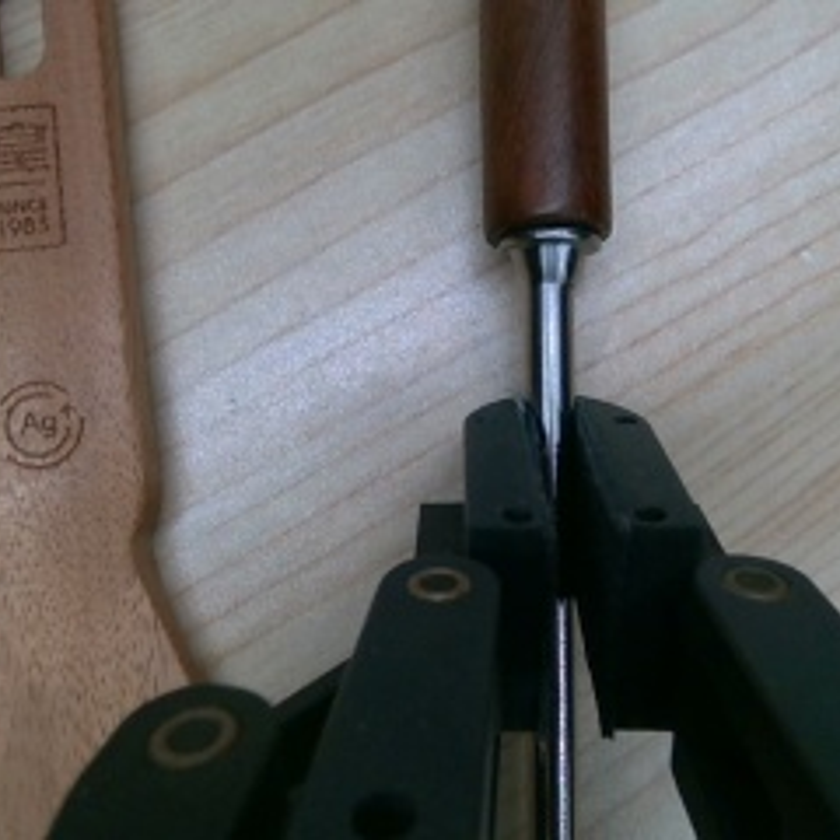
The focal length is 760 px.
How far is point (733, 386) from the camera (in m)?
0.115
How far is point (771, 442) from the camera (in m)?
0.115
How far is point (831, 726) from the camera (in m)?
0.053
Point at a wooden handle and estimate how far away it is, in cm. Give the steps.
Position in the image: (544, 57)
Edge pixels: (485, 122), (607, 119)
Apparent span = sqrt((607 - 485)^2 + (122 - 119)^2) = 122 px
True span: about 1.4 cm
Distance = focal length * true span / apparent span = 760 * 1.4 / 122 = 8.7 cm
